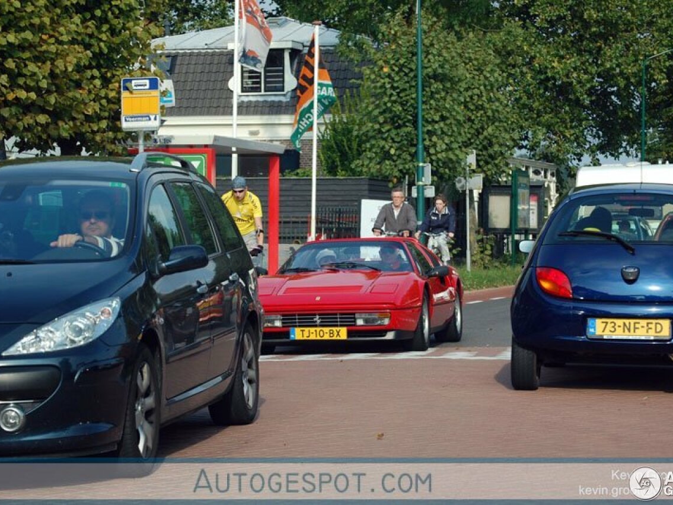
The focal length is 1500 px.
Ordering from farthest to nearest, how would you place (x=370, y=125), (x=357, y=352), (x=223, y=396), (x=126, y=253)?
(x=370, y=125) → (x=357, y=352) → (x=223, y=396) → (x=126, y=253)

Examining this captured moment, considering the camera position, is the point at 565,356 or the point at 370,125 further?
the point at 370,125

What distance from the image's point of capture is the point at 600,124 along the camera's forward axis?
58.7 m

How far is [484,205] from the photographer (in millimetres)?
45626

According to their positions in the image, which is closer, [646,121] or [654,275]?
[654,275]

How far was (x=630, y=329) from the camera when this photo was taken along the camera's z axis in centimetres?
1064

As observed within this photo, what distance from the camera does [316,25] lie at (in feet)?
114

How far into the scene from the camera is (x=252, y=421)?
9.75 meters

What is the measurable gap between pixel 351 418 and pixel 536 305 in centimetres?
192

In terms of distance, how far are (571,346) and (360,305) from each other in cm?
476

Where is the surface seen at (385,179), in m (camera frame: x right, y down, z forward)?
(1.35, -2.00, 41.22)

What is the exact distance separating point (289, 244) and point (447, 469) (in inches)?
1362

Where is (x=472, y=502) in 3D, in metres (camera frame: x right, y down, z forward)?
(0.60, 1.10, 6.63)

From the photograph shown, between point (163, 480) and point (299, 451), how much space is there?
3.93ft

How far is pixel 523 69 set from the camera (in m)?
52.9

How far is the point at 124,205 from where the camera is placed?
8.09 meters

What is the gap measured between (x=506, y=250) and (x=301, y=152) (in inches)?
345

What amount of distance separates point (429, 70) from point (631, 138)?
22578mm

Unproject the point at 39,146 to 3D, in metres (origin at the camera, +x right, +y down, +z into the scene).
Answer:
(-4.10, -1.46, 20.70)

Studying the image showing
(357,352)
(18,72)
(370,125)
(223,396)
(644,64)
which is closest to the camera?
(223,396)

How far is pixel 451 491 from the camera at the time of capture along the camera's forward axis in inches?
273

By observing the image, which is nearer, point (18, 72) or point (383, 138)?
point (18, 72)

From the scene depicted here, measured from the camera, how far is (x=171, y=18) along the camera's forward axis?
70.4 m
